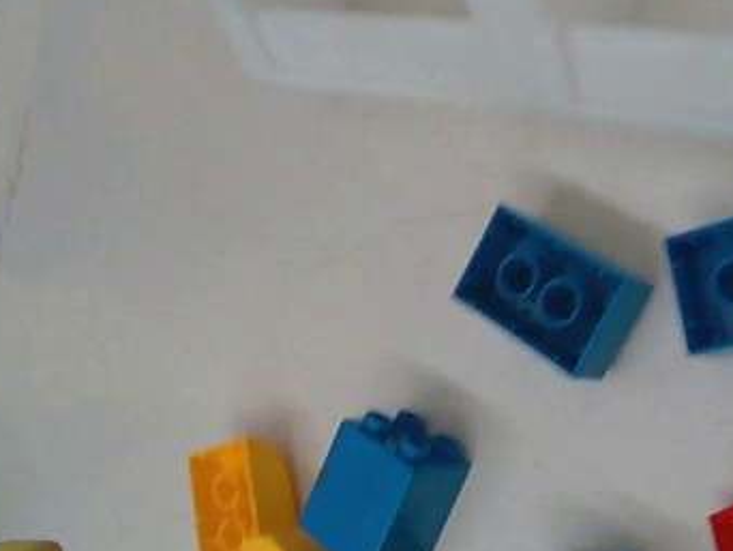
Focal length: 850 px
How far away does the spot at <275, 254> sit from the point where this was shot?
~33.6 cm
Guess how far the spot at <279, 232> is from the lens.
~33.6 cm
Depth estimate for the spot at <584, 406>, please.
~24.5 cm
Distance of the spot at <153, 474> from the lens?
~36.7 cm
